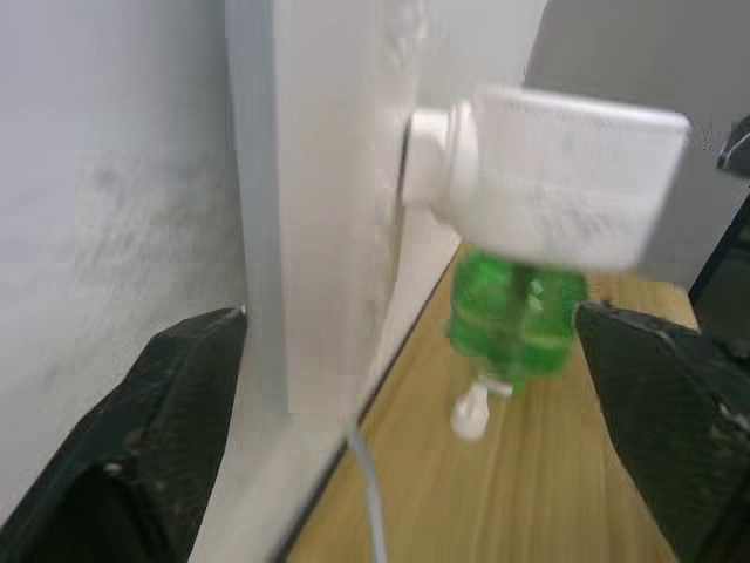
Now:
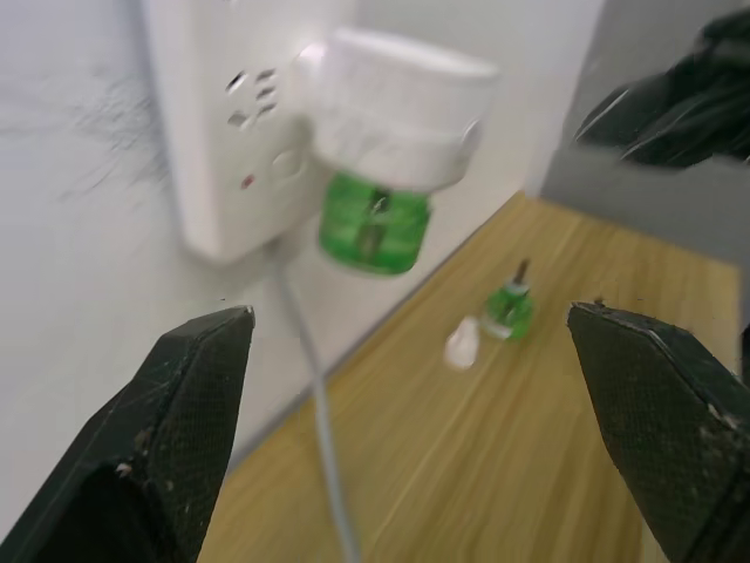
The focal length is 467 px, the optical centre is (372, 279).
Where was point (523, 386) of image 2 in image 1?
[541, 449]
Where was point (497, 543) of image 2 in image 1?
out of view
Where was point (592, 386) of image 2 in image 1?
on the gripper
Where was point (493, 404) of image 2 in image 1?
[518, 476]
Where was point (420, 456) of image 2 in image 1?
[462, 561]
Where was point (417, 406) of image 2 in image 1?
[441, 495]
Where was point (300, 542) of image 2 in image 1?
out of view
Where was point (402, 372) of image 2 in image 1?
[414, 454]
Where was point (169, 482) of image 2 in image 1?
on the gripper
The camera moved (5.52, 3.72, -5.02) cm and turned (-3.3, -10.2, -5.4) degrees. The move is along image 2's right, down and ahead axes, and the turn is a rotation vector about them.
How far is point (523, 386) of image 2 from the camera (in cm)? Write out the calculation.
In image 1: (541, 449)
Lens distortion: small
With the camera's turn undone = (541, 449) rotated by (3.3, 10.2, 5.4) degrees = (620, 452)
Parallax in x = 620 - 523 = 97 px
Pixels from centre = 620 - 372 = 248 px
Depth = (focal length × move right - pixels from centre × move ahead) / parallax = (467 × 5.52 - 248 × (-5.02)) / 97 = (2577.84 - (-1244.96)) / 97 = 3822.8 / 97 = 39.4 cm
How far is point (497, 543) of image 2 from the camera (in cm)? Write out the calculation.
In image 1: out of view, so can't triangulate
Estimated depth ≈ 28.2 cm
